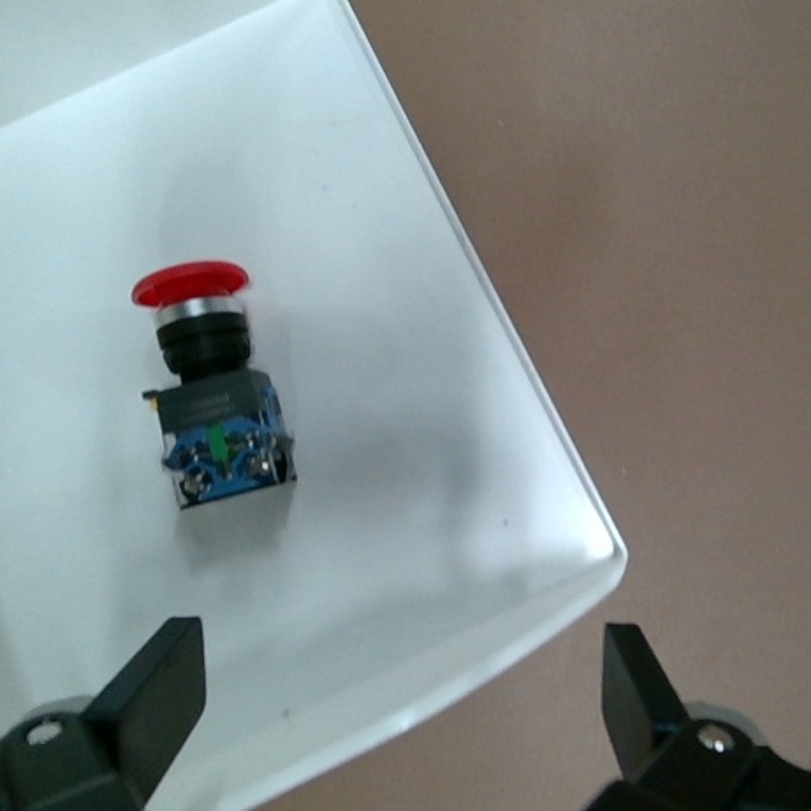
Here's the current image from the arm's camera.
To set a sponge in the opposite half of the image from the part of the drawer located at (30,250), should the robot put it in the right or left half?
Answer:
right
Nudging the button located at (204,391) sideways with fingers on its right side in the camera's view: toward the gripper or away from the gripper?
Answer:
away from the gripper
